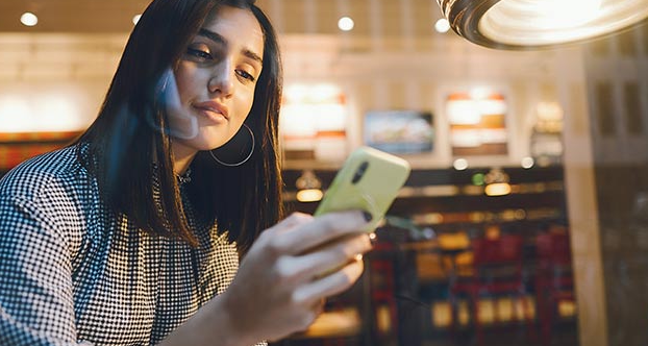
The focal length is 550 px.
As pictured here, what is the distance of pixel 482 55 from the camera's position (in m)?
2.01

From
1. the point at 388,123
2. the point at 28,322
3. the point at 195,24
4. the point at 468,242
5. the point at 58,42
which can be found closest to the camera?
the point at 28,322

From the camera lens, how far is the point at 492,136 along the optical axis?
2.84 meters

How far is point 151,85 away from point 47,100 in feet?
2.42

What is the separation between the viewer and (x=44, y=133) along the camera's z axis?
1.27 m

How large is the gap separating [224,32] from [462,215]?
2.61 m

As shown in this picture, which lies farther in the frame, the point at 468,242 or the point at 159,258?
the point at 468,242

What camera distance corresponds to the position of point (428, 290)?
2938mm

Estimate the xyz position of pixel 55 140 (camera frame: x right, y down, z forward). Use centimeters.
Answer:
(-53, -6, 107)

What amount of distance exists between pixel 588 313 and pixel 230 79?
9.11 ft

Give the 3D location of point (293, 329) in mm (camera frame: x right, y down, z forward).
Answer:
(-29, 147, 521)

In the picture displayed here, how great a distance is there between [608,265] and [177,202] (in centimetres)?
268

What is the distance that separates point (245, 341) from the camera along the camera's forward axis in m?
0.53

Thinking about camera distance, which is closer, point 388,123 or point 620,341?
point 388,123

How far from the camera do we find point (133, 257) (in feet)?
2.33

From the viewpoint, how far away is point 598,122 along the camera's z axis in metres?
2.87

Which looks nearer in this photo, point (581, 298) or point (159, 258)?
point (159, 258)

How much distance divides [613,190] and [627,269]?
0.39m

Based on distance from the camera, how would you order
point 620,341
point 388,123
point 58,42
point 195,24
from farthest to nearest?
1. point 620,341
2. point 388,123
3. point 58,42
4. point 195,24

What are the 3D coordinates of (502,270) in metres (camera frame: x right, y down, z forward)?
(1.03, 0.56, 3.24)

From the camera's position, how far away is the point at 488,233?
126 inches

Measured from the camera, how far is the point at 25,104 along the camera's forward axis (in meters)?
1.29

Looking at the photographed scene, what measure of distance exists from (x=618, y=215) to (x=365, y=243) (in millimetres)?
2706
